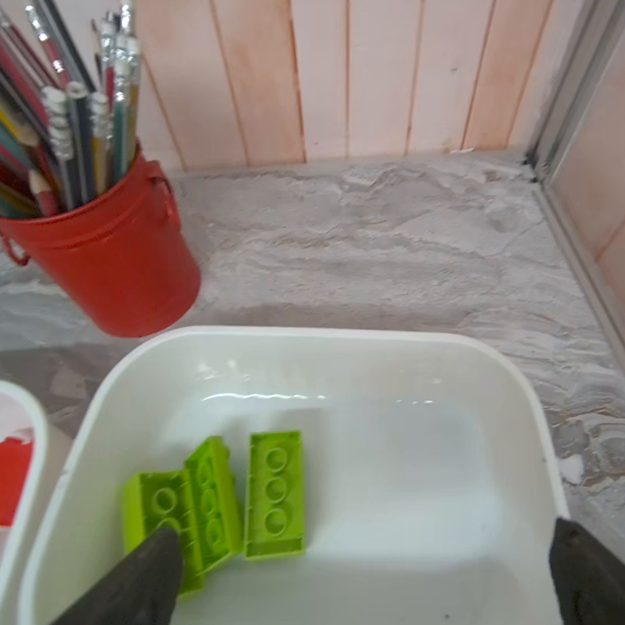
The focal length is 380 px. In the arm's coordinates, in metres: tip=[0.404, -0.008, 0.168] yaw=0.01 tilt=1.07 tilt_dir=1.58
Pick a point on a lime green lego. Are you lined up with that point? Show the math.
Lime green lego: pixel (274, 482)
Going straight down, the gripper lands at: (369, 588)
Gap right in the image ≈ -0.055 m
Gap up in the image ≈ 0.048 m
Image right, in the arm's axes = (cos(yaw), sin(yaw)) = (cos(0.01), sin(0.01)) = (1.000, 0.010)
Image up, in the arm's axes = (-sin(yaw), cos(yaw)) = (-0.010, 1.000)
Move = gap right * image right + gap up * image up = -0.055 * (1.000, 0.010) + 0.048 * (-0.010, 1.000) = (-0.055, 0.047) m
Target = tip + move = (0.404, -0.008) + (-0.055, 0.047) = (0.349, 0.039) m
Distance to move = sqrt((-0.055)^2 + 0.047^2) = 0.072 m
Lined up (within 0.02 m)? 0.072 >= 0.02, so no
